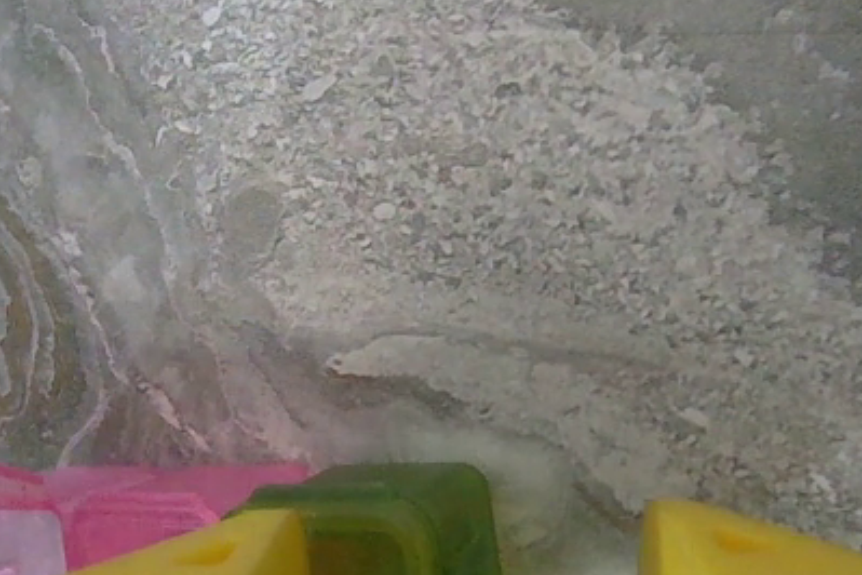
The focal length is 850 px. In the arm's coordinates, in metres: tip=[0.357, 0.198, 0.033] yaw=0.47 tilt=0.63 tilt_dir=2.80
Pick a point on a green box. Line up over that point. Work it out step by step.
Green box: at (420, 560)
Spot straight below the gripper: (534, 499)
Error right in the picture ~ -0.006 m
Error up in the picture ~ -0.001 m
Picture right, in the arm's axes = (cos(yaw), sin(yaw)) = (cos(0.47), sin(0.47)) = (0.892, 0.453)
Picture up, in the arm's axes = (-sin(yaw), cos(yaw)) = (-0.453, 0.892)
Move = error right * picture right + error up * picture up = -0.006 * (0.892, 0.453) + (-0.001) * (-0.453, 0.892) = (-0.005, -0.004) m
New position = tip + move = (0.357, 0.198) + (-0.005, -0.004) = (0.352, 0.194) m
Length of the move = sqrt((-0.005)**2 + (-0.004)**2) = 0.006 m
Lined up before the move (within 0.02 m)? 0.006 < 0.02, so yes
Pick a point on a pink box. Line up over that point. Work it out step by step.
Pink box: at (128, 524)
Spot straight below the gripper: (534, 499)
Error right in the picture ~ -0.047 m
Error up in the picture ~ -0.002 m
Picture right, in the arm's axes = (cos(yaw), sin(yaw)) = (cos(0.47), sin(0.47)) = (0.892, 0.453)
Picture up, in the arm's axes = (-sin(yaw), cos(yaw)) = (-0.453, 0.892)
Move = error right * picture right + error up * picture up = -0.047 * (0.892, 0.453) + (-0.002) * (-0.453, 0.892) = (-0.041, -0.023) m
New position = tip + move = (0.357, 0.198) + (-0.041, -0.023) = (0.316, 0.175) m
Length of the move = sqrt((-0.041)**2 + (-0.023)**2) = 0.047 m
Lined up before the move (within 0.02 m)? 0.047 >= 0.02, so no
